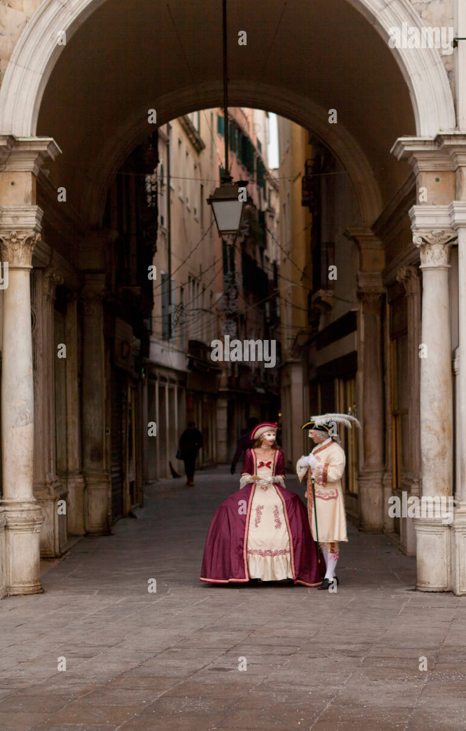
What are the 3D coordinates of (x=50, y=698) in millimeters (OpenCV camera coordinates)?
(-1055, 1923, 6858)

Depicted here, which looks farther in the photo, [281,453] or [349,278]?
[349,278]

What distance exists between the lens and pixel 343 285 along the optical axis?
71.3 feet

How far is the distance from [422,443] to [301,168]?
27.8 meters

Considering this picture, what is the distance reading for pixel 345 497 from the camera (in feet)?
72.0

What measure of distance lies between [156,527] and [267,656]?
11.4m

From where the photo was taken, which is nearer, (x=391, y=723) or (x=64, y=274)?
(x=391, y=723)

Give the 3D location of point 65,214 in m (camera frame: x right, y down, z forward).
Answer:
(-2.27, -2.05, 16.17)

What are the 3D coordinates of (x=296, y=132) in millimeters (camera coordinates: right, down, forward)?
(2059, -7552, 38639)

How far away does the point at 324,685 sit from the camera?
7110 millimetres

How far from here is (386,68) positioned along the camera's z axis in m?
14.5

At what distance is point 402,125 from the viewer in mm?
15223

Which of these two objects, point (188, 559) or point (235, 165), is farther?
point (235, 165)

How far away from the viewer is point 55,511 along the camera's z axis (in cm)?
1482

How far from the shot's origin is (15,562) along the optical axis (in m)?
11.7

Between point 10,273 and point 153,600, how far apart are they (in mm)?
3514

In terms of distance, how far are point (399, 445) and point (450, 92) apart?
20.9 feet

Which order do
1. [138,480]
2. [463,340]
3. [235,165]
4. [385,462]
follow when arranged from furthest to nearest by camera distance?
[235,165], [138,480], [385,462], [463,340]

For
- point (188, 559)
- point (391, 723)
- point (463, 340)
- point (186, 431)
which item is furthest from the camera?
point (186, 431)

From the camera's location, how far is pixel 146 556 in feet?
49.5

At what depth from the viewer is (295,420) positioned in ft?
135

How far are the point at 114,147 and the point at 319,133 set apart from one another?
312cm

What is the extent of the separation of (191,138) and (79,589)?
33270 millimetres
